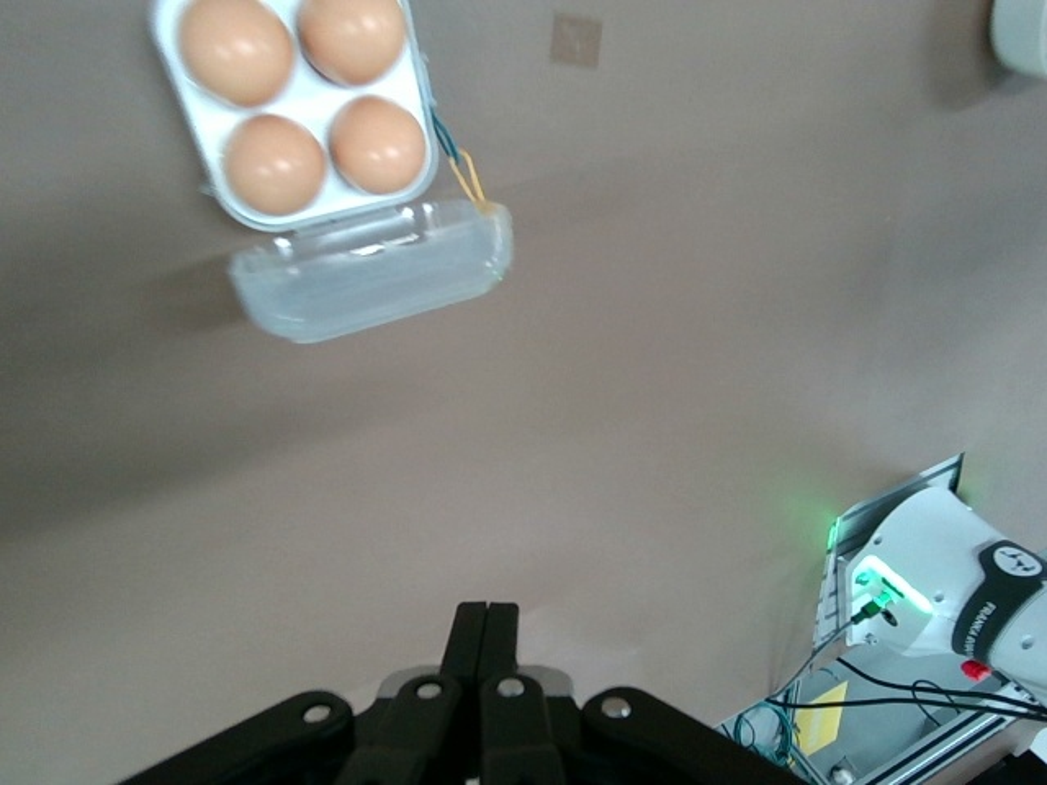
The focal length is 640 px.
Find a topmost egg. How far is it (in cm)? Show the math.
Position in the image: (354, 40)
Opposite edges: (303, 42), (404, 42)
Apparent span = 404 − 303 = 101 px
True span ≈ 4.1 cm
Depth = focal length × true span / apparent span = 640 × 4.1 / 101 = 26.0 cm
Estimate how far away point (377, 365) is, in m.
0.38
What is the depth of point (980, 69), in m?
0.47
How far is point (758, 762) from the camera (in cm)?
9.5
